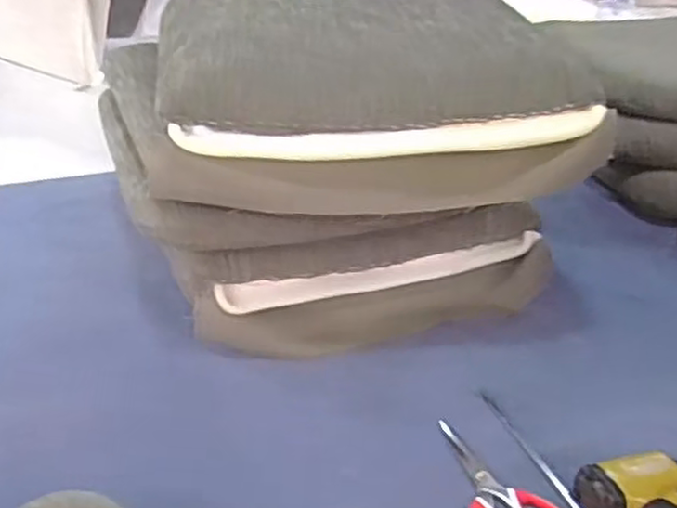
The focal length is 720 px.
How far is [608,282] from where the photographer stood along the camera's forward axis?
0.990 m

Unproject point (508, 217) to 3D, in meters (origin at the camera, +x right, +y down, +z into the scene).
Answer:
(0.203, -0.043, 0.873)

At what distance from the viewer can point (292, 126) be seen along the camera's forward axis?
2.249 ft

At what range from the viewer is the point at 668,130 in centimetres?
106.4

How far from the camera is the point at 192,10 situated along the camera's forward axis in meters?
0.811

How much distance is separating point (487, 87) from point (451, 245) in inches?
7.94

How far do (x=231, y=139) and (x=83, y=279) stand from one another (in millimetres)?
336

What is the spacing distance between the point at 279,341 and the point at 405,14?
40.7 centimetres

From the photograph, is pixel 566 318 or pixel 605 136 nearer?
pixel 605 136

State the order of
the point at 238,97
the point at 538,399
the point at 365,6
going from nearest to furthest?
the point at 238,97
the point at 538,399
the point at 365,6

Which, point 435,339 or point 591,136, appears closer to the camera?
point 591,136

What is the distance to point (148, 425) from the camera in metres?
0.735

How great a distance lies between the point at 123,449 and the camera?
2.334 ft

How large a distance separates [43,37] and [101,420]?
1.279 meters

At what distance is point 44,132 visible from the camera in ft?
5.140

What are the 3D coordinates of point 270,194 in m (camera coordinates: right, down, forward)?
(-0.066, -0.058, 0.700)

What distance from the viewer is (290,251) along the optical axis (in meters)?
0.767

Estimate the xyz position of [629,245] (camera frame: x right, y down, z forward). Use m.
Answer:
(0.412, -0.012, 1.041)

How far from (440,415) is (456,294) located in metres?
0.186

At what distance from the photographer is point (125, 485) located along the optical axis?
2.219 feet

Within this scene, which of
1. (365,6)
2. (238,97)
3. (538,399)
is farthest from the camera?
(365,6)

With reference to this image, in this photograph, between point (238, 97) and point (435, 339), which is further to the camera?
point (435, 339)

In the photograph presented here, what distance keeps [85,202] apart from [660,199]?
83.2cm
